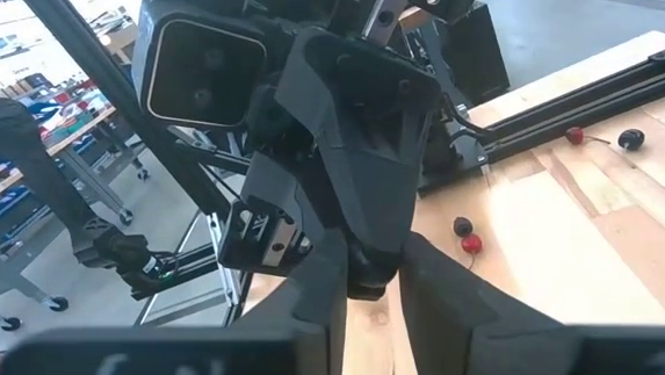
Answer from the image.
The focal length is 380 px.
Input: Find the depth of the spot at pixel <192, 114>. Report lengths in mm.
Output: 170
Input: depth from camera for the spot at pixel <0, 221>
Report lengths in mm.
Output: 3176
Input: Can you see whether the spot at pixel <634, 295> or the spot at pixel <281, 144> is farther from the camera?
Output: spot at pixel <634, 295>
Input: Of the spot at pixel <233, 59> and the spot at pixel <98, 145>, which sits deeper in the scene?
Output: spot at pixel <98, 145>
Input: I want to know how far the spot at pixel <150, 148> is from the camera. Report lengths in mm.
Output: 565
